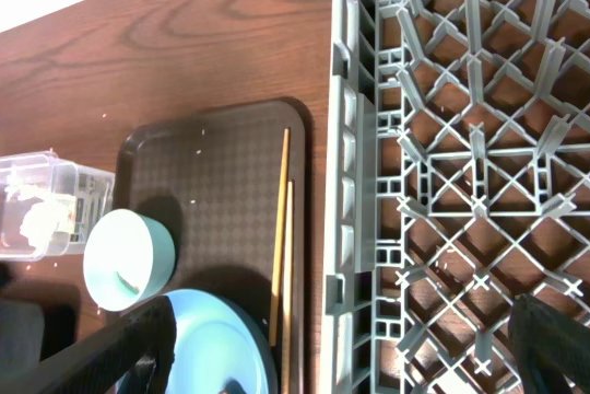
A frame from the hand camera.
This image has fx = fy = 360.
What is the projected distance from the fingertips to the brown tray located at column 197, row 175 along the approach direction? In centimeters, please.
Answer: 34.9 centimetres
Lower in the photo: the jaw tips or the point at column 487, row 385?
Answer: the point at column 487, row 385
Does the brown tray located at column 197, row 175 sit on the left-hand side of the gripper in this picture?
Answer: yep
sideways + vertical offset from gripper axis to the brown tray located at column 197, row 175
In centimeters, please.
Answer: 19.2 centimetres to the left, 9.4 centimetres down
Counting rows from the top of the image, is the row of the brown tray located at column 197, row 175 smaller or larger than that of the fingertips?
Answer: smaller
